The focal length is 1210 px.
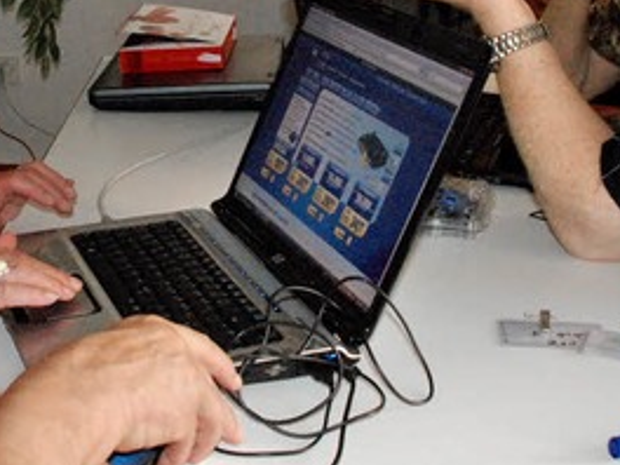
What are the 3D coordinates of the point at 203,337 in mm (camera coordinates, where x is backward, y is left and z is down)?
(-1044, 92, 89)

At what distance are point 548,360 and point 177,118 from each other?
3.32ft

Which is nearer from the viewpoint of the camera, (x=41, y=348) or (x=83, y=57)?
(x=41, y=348)

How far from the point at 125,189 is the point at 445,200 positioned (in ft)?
1.47

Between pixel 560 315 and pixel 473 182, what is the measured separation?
333 millimetres

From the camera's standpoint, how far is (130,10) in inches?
152

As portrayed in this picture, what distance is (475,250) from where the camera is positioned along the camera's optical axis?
1.45 meters

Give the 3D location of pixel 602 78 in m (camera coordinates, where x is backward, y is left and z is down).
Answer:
(-2.24, -0.53, -0.28)

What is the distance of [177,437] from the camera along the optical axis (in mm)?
961

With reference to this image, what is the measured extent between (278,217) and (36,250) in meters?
0.28

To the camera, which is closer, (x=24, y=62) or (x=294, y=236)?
(x=294, y=236)

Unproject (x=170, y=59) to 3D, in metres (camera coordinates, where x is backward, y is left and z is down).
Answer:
(-2.16, 0.25, -0.31)

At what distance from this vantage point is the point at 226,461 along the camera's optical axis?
0.99 m

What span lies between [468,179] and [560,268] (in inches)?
9.7

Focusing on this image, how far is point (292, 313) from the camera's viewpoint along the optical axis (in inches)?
47.5

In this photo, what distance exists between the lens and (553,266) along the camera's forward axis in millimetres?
1402

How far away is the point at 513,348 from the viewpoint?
119 cm

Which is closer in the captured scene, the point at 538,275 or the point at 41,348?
the point at 41,348

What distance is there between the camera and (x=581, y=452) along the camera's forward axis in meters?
1.02

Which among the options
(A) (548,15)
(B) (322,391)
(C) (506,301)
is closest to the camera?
(B) (322,391)

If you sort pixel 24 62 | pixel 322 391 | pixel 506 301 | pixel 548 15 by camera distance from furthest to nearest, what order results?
pixel 24 62, pixel 548 15, pixel 506 301, pixel 322 391

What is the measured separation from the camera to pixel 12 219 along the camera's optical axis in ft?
5.24

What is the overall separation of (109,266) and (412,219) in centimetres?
37
